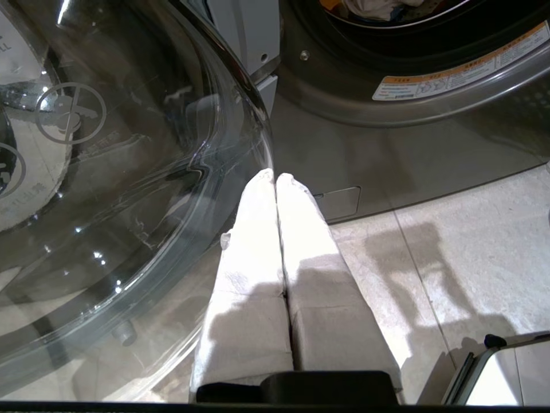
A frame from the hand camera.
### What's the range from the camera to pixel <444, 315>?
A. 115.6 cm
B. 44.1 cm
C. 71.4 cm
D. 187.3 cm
C

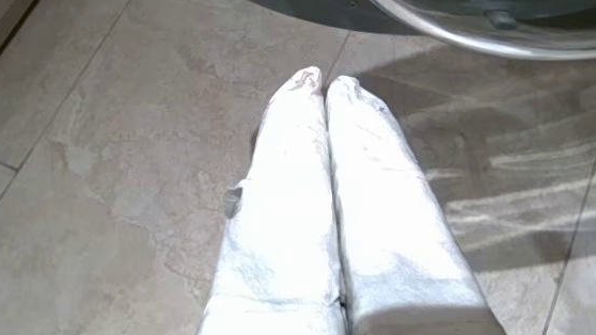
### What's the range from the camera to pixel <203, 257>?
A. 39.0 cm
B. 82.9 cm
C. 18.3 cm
B

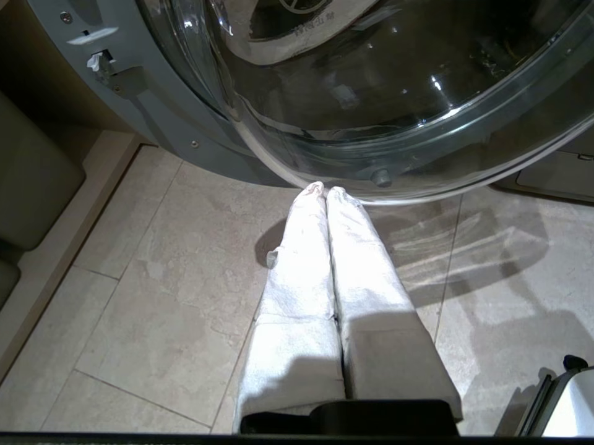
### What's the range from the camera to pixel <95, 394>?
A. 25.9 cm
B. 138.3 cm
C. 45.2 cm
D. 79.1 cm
D

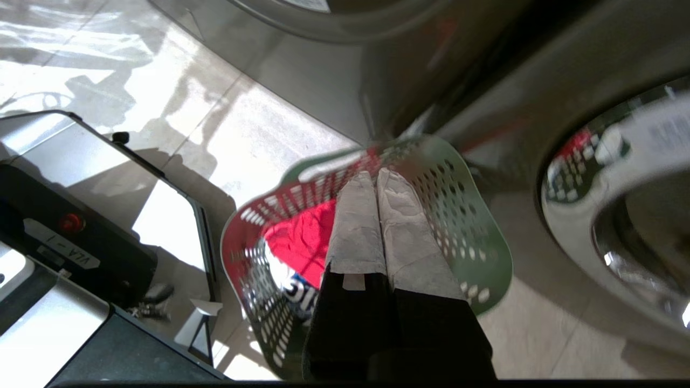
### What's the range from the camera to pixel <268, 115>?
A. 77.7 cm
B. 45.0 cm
A

